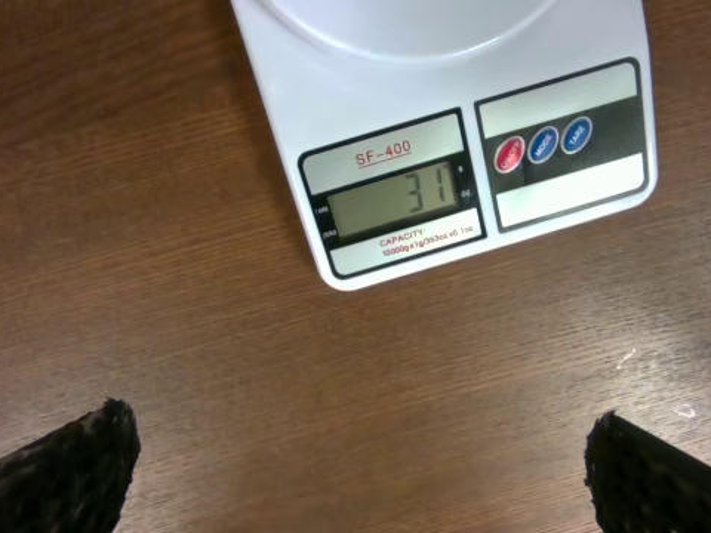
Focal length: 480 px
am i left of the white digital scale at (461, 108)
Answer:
yep
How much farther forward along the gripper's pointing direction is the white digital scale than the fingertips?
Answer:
12.8 cm more.
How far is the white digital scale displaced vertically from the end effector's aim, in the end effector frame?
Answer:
4.5 cm up in the wrist view.
